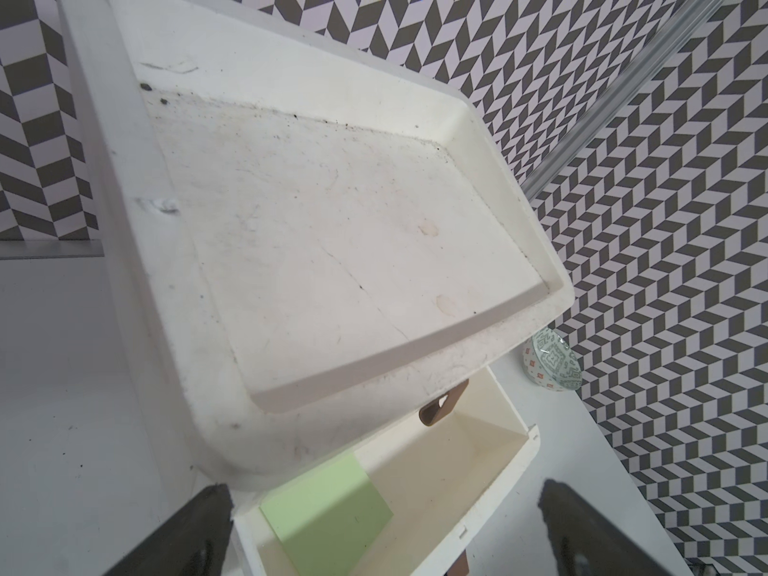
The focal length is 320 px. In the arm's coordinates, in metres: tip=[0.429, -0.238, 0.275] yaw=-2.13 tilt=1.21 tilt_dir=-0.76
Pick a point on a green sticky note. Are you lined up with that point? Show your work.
Green sticky note: at (326, 512)
Going straight down, the gripper lands at: (256, 549)
Error right in the picture ≈ 0.047 m
Error up in the picture ≈ 0.023 m
Picture right, in the arm's axes = (cos(yaw), sin(yaw)) = (cos(-2.13), sin(-2.13)) = (-0.531, -0.848)
Picture up, in the arm's axes = (-sin(yaw), cos(yaw)) = (0.848, -0.531)
Move = error right × picture right + error up × picture up = 0.047 × (-0.531, -0.848) + 0.023 × (0.848, -0.531) = (-0.005, -0.052) m
Target = tip + move = (0.429, -0.238) + (-0.005, -0.052) = (0.424, -0.290) m
Length of the move = √((-0.005)² + (-0.052)²) = 0.052 m
Lined up (within 0.02 m)? 0.052 ≥ 0.02, so no
